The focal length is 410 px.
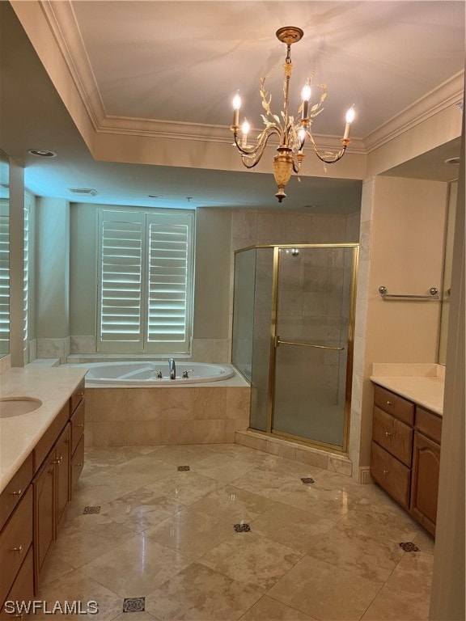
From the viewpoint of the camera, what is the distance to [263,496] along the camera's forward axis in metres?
2.85

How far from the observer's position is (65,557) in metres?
2.14

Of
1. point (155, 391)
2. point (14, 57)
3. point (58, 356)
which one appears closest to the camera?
point (14, 57)

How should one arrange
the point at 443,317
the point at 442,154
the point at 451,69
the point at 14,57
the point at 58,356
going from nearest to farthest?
the point at 14,57 < the point at 451,69 < the point at 442,154 < the point at 443,317 < the point at 58,356

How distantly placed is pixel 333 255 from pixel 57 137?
2.35 meters

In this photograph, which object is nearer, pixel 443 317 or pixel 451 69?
pixel 451 69

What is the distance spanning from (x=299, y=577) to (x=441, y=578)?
70.7 inches

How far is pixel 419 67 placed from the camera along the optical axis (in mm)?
1991

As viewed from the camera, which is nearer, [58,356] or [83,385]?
[83,385]

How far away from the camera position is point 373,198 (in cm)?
296

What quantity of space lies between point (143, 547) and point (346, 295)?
2387 mm

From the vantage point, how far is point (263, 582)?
201 cm

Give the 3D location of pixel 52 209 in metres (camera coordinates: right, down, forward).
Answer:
(-1.85, -1.03, 4.26)

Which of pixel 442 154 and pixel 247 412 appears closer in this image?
pixel 442 154

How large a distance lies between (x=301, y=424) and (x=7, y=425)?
259cm

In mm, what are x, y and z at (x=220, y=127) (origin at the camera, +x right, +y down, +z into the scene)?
(-86, -1253, 2834)

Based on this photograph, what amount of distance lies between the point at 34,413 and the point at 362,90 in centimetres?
232

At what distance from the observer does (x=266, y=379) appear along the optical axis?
3879mm

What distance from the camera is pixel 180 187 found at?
3.59 metres

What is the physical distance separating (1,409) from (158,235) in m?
3.02

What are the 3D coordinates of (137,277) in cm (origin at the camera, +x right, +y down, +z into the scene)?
(-110, -37, 474)

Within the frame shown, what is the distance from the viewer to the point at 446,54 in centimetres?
187

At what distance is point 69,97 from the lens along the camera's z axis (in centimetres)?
199
